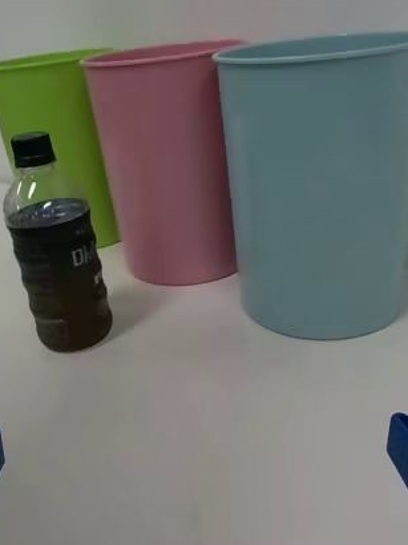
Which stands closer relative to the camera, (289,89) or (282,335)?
(289,89)

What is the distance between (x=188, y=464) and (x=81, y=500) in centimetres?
6.9

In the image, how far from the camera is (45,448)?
35.4cm

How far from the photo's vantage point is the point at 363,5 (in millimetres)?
465

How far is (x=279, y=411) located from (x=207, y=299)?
0.174m

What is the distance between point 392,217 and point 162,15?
1.227 feet

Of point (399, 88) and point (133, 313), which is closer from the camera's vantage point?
point (399, 88)

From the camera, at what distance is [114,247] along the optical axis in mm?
654

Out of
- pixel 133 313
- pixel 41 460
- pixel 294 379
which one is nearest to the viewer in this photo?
pixel 41 460

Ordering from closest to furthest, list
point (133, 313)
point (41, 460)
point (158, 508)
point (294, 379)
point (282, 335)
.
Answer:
point (158, 508)
point (41, 460)
point (294, 379)
point (282, 335)
point (133, 313)

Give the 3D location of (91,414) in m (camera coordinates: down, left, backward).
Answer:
(0.105, 0.084, -0.383)

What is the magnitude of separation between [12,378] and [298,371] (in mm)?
235

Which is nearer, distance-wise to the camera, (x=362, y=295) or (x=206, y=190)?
(x=362, y=295)

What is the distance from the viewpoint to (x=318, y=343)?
0.433 m

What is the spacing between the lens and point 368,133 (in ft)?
1.171

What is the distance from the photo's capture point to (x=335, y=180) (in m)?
0.372

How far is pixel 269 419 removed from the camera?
36.0cm

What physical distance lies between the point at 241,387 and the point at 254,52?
0.284m

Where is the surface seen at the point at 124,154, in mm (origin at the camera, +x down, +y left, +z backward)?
(-111, 75, -496)

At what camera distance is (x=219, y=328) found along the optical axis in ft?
1.537

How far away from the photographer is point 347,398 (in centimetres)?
37.2

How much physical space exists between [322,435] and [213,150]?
0.272 metres

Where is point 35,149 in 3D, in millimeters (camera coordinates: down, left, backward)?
(-92, 127, -392)
